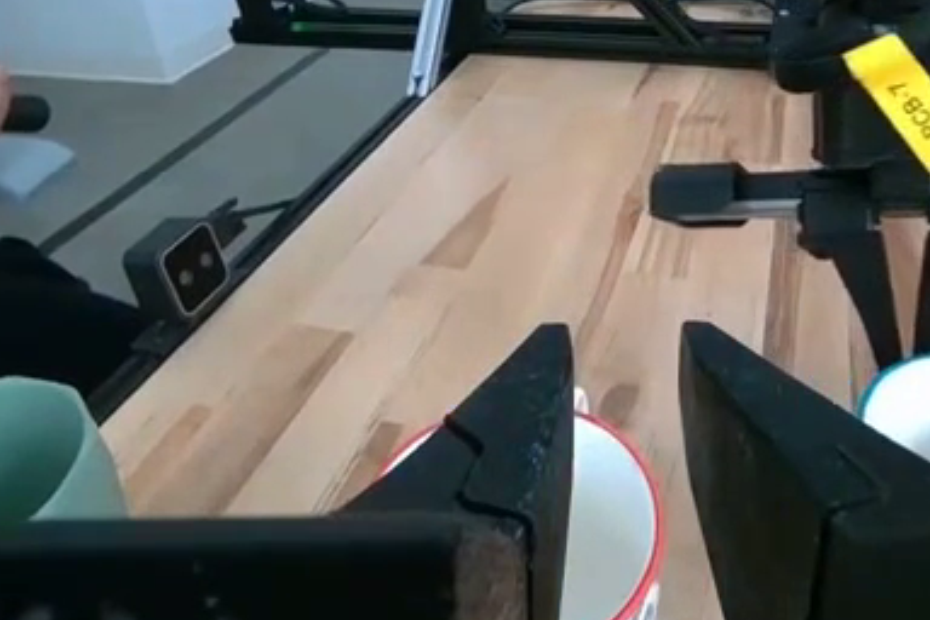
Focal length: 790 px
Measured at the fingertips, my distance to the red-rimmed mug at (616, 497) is 13 centimetres.
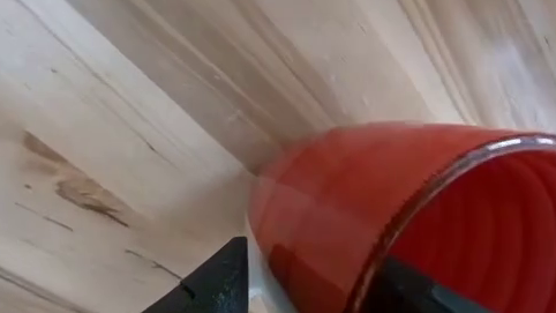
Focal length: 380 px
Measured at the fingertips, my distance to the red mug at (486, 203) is 8 centimetres.
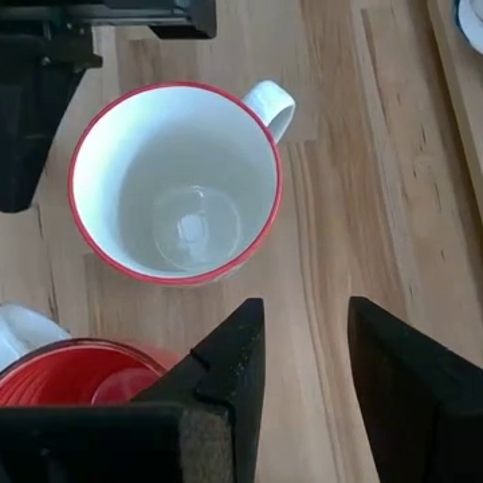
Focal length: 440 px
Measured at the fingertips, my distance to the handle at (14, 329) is 13 centimetres.
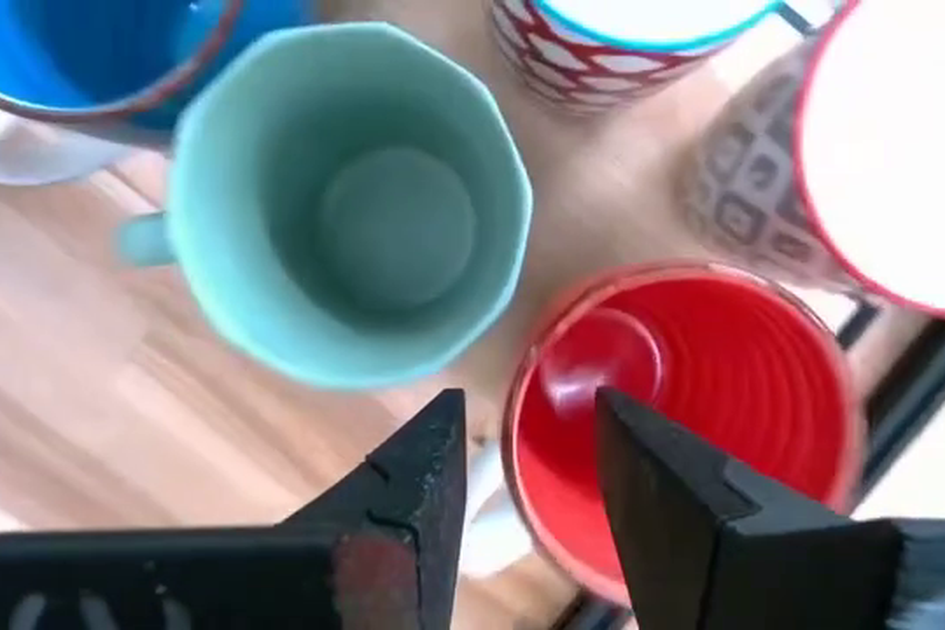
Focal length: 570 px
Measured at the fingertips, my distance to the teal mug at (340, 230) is 15 centimetres.
